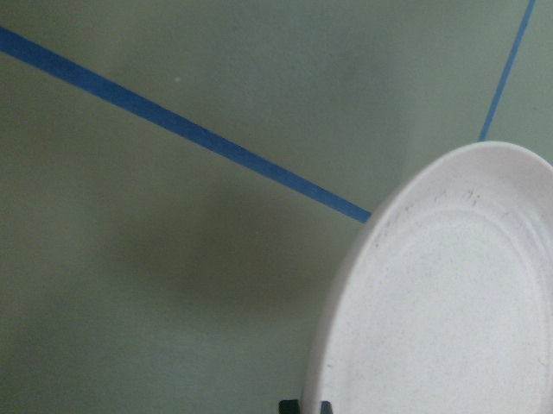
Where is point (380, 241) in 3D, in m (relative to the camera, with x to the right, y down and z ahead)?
(0.048, 0.015, 0.186)

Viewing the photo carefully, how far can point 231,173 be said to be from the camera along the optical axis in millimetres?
243

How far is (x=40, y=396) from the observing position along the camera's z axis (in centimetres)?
20.4

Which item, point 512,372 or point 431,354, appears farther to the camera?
point 512,372

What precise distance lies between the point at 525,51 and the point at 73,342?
1.481 ft

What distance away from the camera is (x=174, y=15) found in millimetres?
209

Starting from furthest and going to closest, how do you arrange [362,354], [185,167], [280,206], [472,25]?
[472,25] > [280,206] > [185,167] > [362,354]

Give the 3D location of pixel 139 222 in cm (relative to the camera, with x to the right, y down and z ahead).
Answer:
(-7.5, 0.7, 21.8)

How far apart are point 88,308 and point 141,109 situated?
0.109 meters

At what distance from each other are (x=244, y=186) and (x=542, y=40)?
0.360m

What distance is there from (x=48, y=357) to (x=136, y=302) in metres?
0.049

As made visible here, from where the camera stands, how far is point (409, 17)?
0.298 metres

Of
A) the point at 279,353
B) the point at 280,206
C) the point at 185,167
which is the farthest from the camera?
the point at 279,353

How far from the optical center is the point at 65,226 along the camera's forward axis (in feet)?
0.655

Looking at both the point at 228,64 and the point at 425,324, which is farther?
the point at 228,64

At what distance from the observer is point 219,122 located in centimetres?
23.3

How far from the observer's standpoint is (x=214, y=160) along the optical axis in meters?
0.236

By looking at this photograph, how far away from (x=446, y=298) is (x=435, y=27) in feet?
0.718

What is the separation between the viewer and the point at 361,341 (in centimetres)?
18.3

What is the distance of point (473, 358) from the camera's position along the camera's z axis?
8.81 inches

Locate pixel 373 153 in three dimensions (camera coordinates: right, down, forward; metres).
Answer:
(0.073, -0.042, 0.302)

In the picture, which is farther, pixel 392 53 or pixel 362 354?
pixel 392 53

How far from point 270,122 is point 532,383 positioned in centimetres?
23.1
